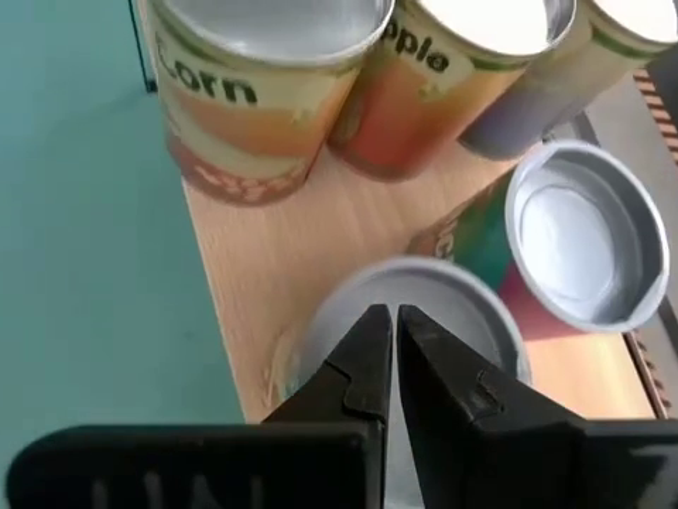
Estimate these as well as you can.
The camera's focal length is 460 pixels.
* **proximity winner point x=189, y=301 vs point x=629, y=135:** Point x=189, y=301.
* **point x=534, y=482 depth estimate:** 4.0 centimeters.
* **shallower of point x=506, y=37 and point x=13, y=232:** Point x=506, y=37.
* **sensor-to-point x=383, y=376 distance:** 7.0 centimeters.
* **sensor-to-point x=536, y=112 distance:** 19.8 centimeters.
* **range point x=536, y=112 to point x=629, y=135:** 185.7 centimeters.
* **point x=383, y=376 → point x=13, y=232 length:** 32.3 centimeters.
